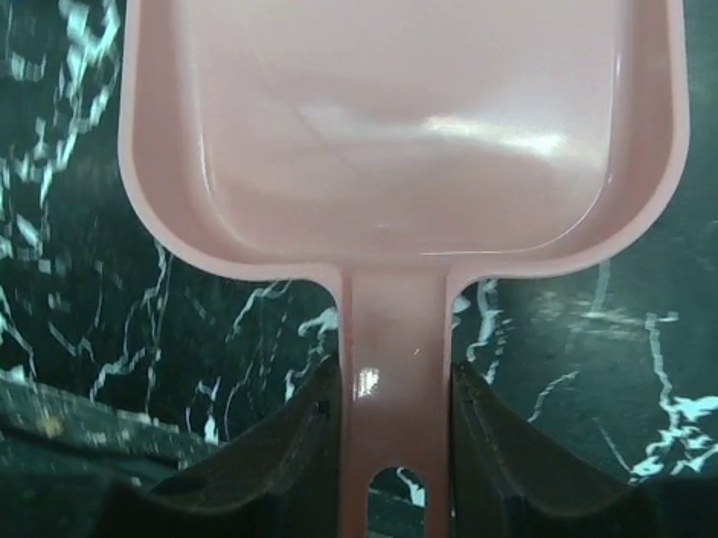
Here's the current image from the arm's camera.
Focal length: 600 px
Is it the case that the spot at column 523, row 154 lies farther from the camera than the spot at column 464, row 392? Answer yes or no. yes
Tell me the distance between the camera and the spot at column 243, row 235. Measure in m. Tell me briefly. Maybe 0.169 m.
What's the depth to the spot at column 607, row 150? Measure in m. Tell me briefly. Depth: 0.158 m.
